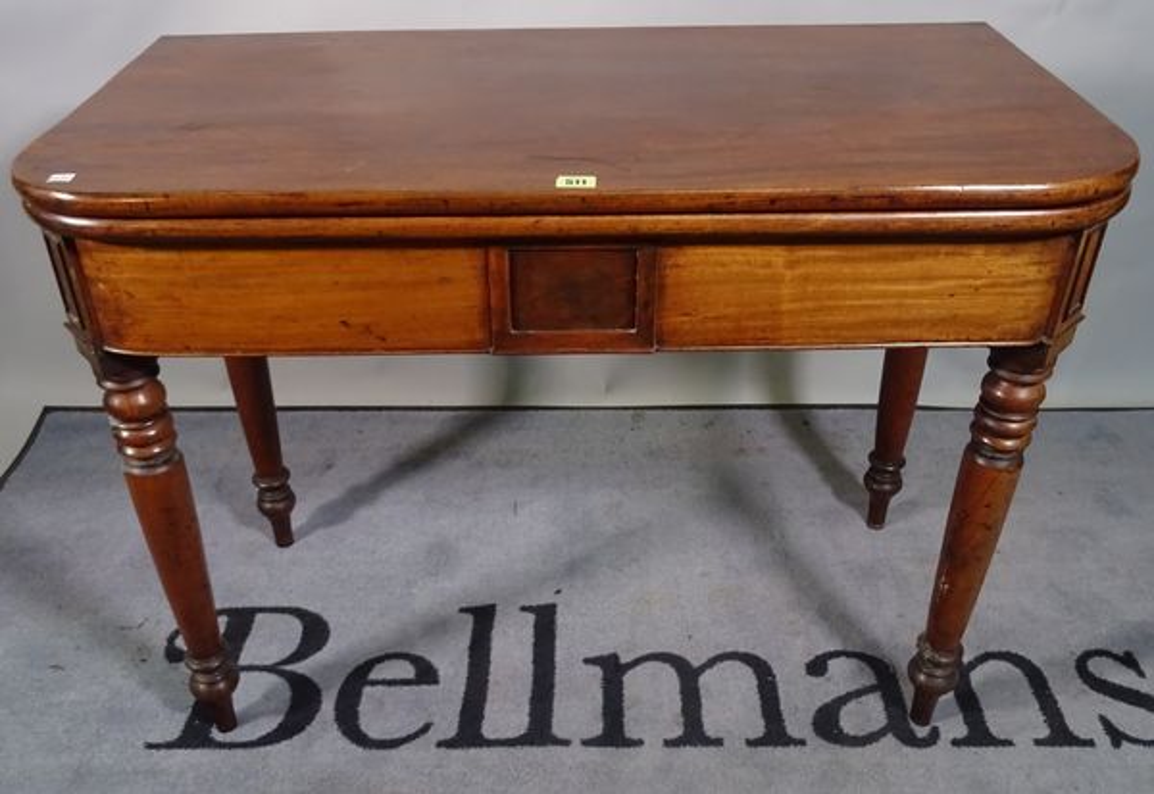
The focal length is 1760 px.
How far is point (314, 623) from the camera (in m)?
1.95
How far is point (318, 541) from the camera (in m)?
2.10
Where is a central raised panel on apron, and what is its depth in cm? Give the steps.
Position in the image: (572, 298)
Opposite edges: (491, 298), (651, 298)
Size in pixels = 651 - 491 = 160 px
Physical size ≈ 13.4 cm
Depth = focal length × physical size / size in pixels = 1760 × 13.4 / 160 = 147.4 cm
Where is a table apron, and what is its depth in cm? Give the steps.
Position in the image: (666, 297)
Opposite edges: (58, 273), (1081, 289)
Size in pixels = √((1081 - 58)² + (289 - 273)²) = 1023 px
Physical size ≈ 86.1 cm
Depth = focal length × physical size / size in pixels = 1760 × 86.1 / 1023 = 148.1 cm
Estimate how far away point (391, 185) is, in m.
1.42
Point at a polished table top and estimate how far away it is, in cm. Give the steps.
Position in the image: (576, 233)
Opposite edges: (45, 233), (1122, 202)
Size in pixels = √((1122 - 45)² + (233 - 202)²) = 1077 px
Physical size ≈ 91.3 cm
Depth = focal length × physical size / size in pixels = 1760 × 91.3 / 1077 = 149.2 cm
